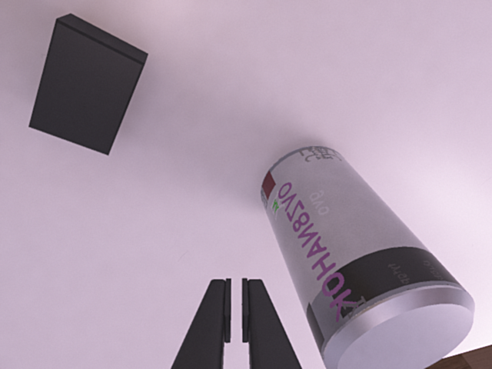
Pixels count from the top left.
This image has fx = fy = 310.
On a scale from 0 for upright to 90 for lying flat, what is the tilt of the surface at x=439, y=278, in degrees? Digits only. 0
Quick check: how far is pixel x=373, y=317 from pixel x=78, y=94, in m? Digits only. 0.154
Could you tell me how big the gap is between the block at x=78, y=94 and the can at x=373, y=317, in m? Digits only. 0.094
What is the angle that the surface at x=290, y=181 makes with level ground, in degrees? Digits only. 90
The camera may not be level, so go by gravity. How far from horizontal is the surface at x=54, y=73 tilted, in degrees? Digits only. 0
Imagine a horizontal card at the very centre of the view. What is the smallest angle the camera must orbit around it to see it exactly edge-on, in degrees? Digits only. 54
